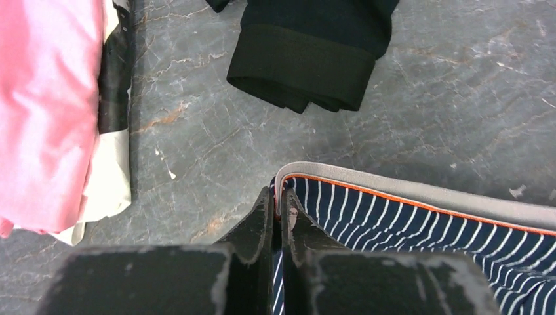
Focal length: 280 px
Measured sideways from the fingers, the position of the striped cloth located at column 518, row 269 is 7 inches right.
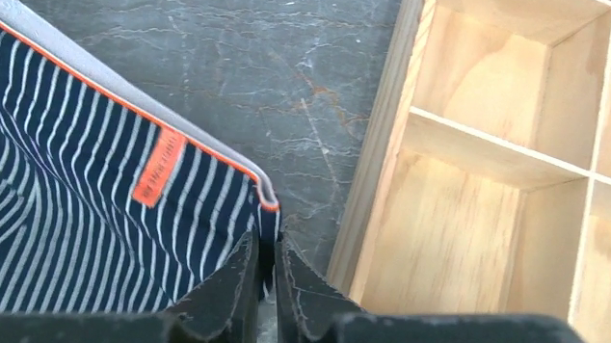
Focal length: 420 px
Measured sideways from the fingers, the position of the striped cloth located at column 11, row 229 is 5 inches left.
